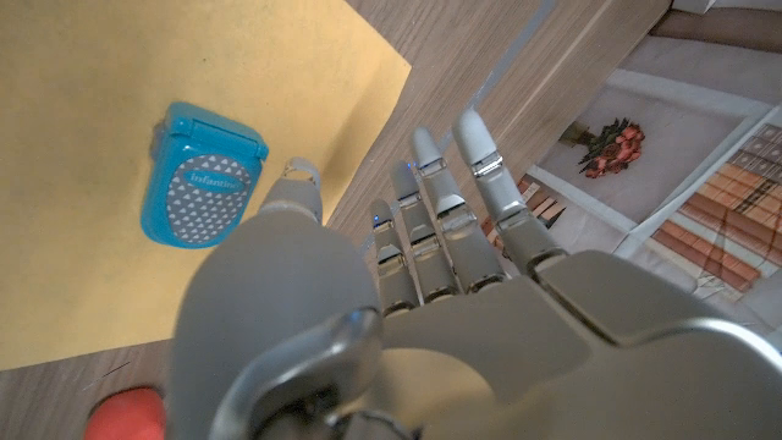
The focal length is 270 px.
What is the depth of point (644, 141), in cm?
40.7
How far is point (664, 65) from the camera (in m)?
0.414
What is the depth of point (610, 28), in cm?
36.6
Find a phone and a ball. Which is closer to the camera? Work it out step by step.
Phone: pixel (200, 190), depth ≈ 15.8 cm
Ball: pixel (122, 421), depth ≈ 24.0 cm
Comparison: 15.8 < 24.0
Closer: phone
